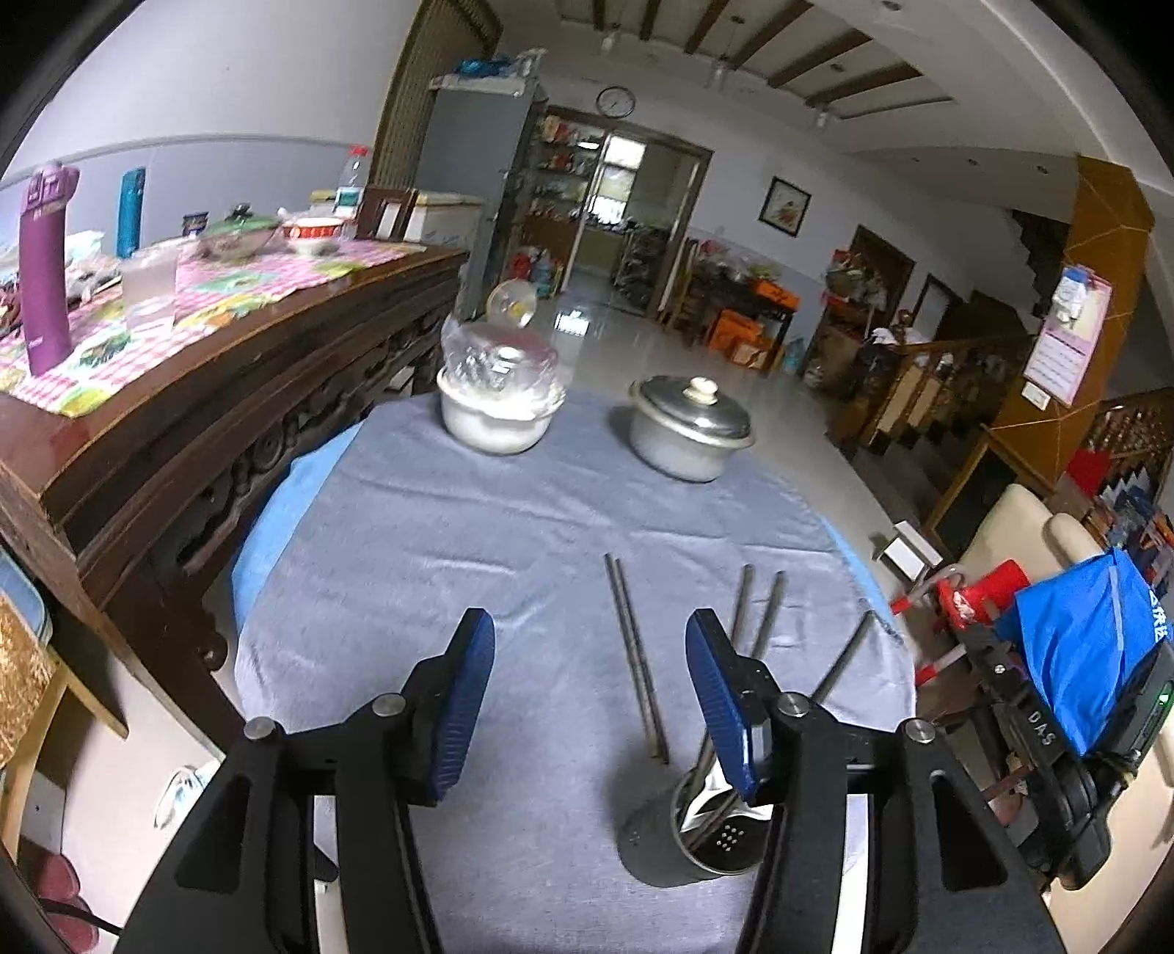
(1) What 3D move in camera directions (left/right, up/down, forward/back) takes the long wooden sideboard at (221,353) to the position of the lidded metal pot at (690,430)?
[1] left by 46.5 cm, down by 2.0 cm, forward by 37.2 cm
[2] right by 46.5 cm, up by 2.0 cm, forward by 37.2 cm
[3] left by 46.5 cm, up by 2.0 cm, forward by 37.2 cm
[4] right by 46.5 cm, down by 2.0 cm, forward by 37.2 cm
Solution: [4] right by 46.5 cm, down by 2.0 cm, forward by 37.2 cm
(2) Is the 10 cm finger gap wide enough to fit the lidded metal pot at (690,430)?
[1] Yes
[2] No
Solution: [2] No
